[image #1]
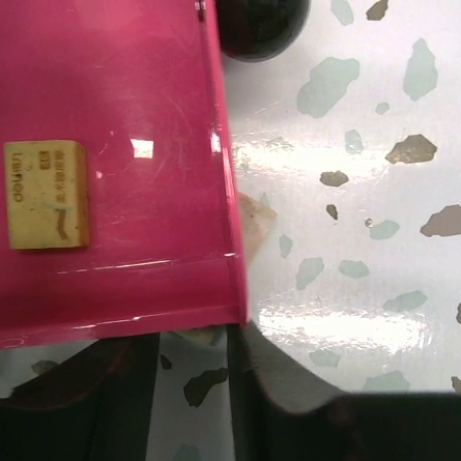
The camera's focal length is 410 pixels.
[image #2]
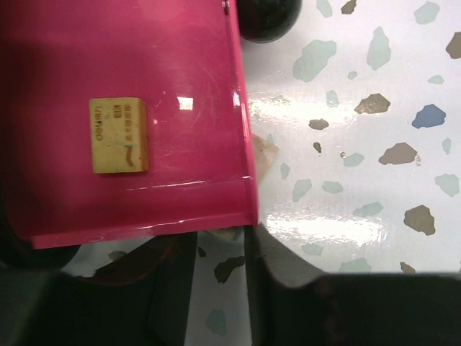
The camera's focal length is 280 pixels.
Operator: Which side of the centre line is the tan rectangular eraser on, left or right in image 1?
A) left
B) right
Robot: A
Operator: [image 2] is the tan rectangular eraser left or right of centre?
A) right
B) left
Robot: B
